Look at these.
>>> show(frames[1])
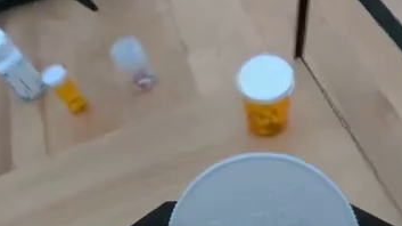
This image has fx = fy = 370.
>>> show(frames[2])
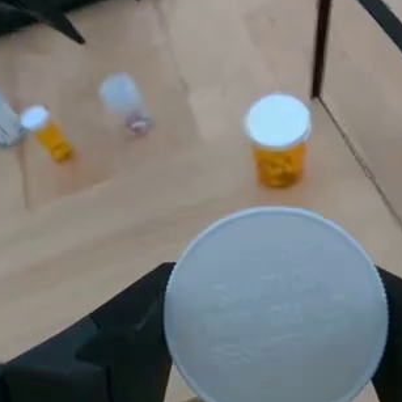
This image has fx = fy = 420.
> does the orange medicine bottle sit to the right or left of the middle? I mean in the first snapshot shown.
Left
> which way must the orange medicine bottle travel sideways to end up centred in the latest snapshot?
Right
